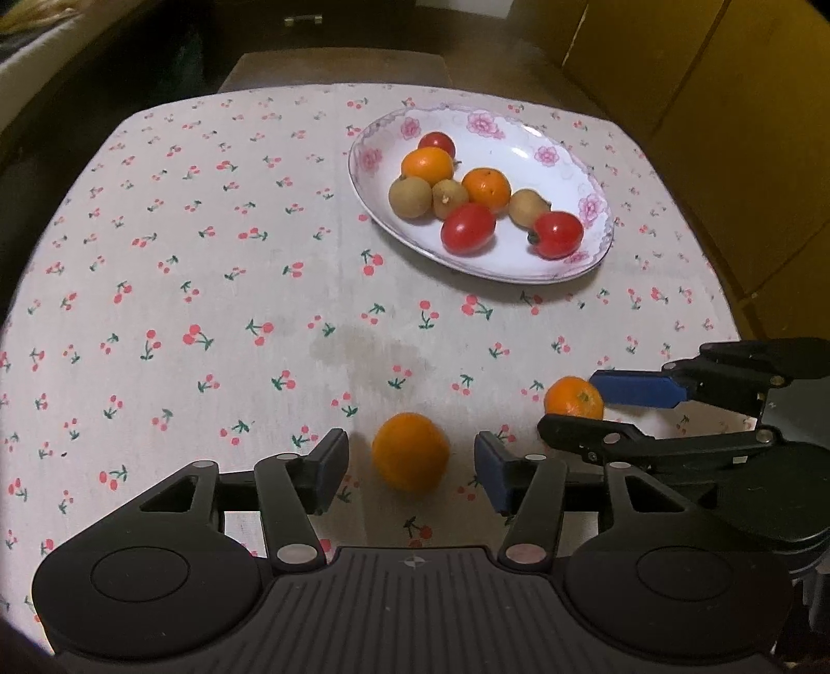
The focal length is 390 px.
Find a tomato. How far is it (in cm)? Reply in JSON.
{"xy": [468, 228], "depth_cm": 21.7}
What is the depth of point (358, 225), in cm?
24.1
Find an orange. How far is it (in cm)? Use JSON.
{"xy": [410, 452], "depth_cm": 15.0}
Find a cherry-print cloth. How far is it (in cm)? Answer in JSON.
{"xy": [214, 300], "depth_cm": 20.1}
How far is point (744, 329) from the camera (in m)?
0.547
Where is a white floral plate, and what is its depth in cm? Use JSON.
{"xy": [531, 160], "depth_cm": 28.4}
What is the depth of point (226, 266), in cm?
21.2
